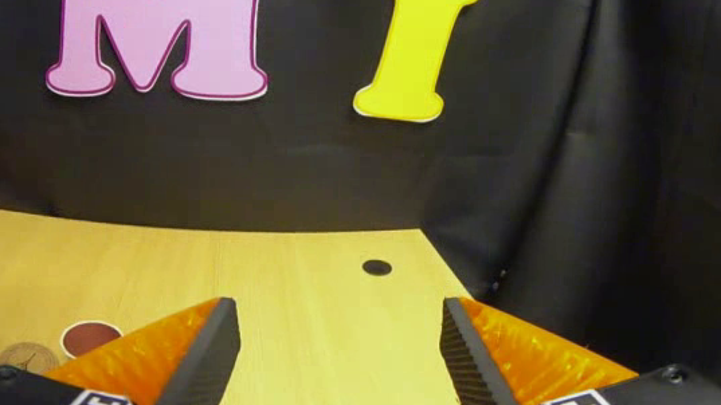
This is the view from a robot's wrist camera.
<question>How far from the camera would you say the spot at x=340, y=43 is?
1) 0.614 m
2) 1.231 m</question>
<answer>1</answer>
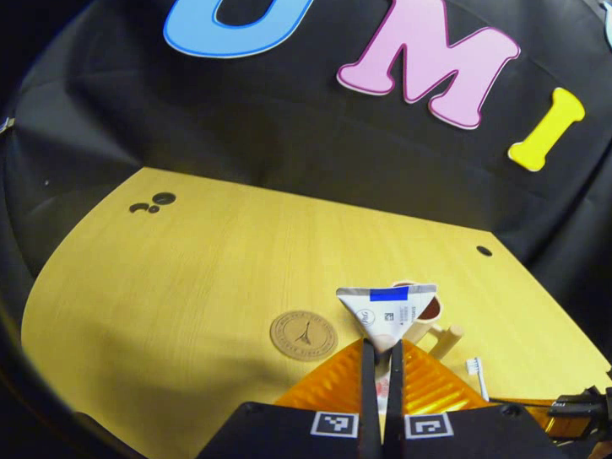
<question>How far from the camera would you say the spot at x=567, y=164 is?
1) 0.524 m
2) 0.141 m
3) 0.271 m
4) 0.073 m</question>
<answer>1</answer>
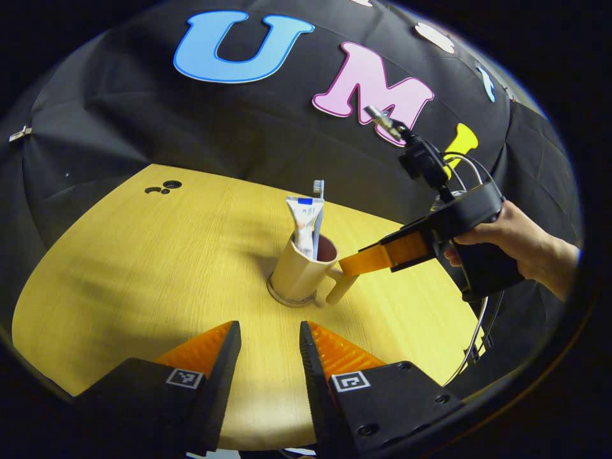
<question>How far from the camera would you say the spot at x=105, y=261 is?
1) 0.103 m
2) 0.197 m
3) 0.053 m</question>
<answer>2</answer>
